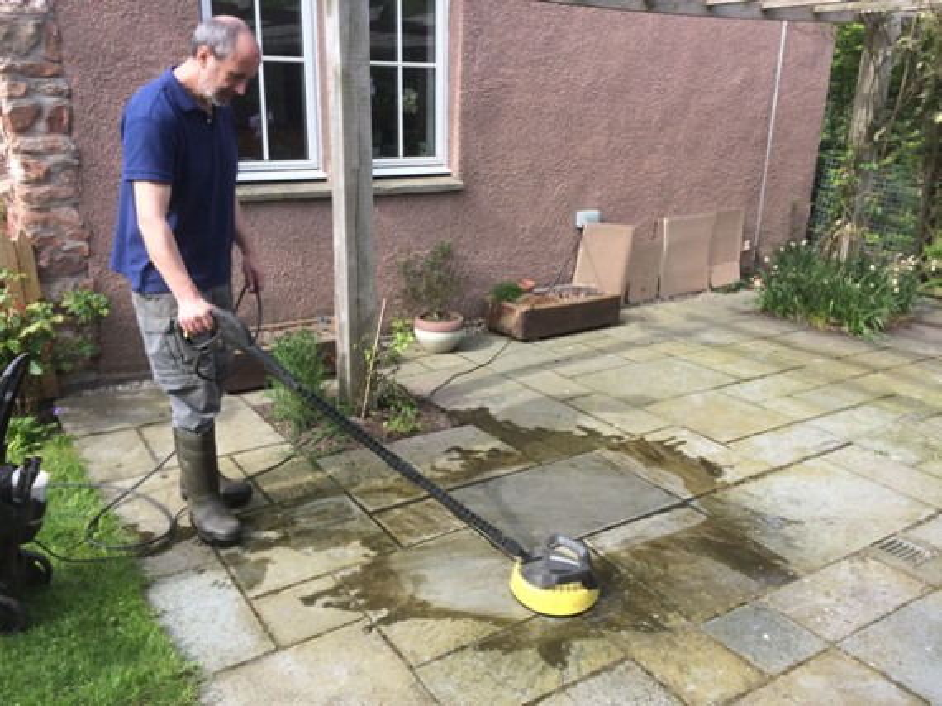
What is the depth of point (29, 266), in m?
3.949
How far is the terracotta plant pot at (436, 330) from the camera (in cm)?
510.2
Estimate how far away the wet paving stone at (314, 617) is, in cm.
246.7
